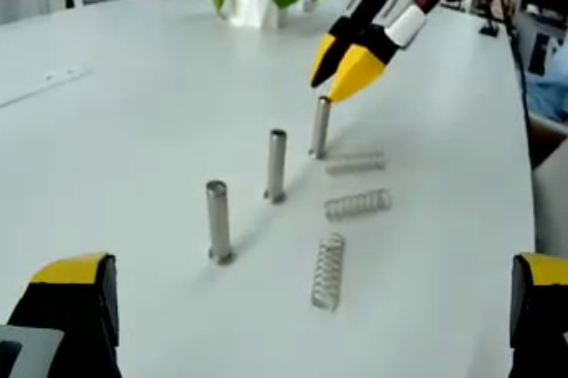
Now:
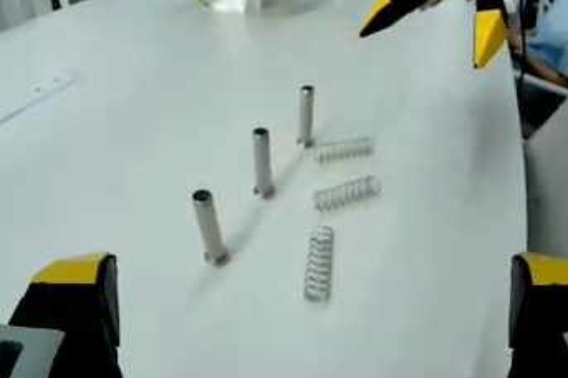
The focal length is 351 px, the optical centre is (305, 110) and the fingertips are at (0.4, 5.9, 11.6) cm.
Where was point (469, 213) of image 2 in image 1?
[476, 229]
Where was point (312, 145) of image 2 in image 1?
[324, 156]
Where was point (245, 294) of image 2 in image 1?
[251, 294]
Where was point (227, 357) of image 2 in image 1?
[227, 357]
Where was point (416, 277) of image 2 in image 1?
[424, 289]
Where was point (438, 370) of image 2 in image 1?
[438, 376]
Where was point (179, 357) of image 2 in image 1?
[176, 354]
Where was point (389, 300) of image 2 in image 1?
[397, 310]
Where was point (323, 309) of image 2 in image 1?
[330, 314]
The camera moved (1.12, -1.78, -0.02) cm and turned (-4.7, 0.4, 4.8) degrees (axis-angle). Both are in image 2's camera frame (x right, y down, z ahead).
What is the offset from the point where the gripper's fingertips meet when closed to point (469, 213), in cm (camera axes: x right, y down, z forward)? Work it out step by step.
Match in image 1: (476, 229)
Lens distortion: too large to triangulate
Depth ≈ 25.0 cm
Right of the camera ≈ 13.1 cm
Down from the camera ≈ 8.2 cm
Offset = (right, down, depth) − fingertips = (13.1, 8.2, 25.0) − (0.4, 5.9, 11.6) = (12.7, 2.3, 13.4) cm
Would the fingertips close on that exact spot? no
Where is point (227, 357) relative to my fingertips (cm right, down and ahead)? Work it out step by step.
Match in image 1: (227, 357)
Lens distortion: too large to triangulate
Depth ≈ 15.2 cm
Right of the camera ≈ -4.2 cm
Down from the camera ≈ 13.4 cm
Offset = (right, down, depth) − fingertips = (-4.2, 13.4, 15.2) − (0.4, 5.9, 11.6) = (-4.6, 7.5, 3.6) cm
Would the fingertips close on that exact spot? no
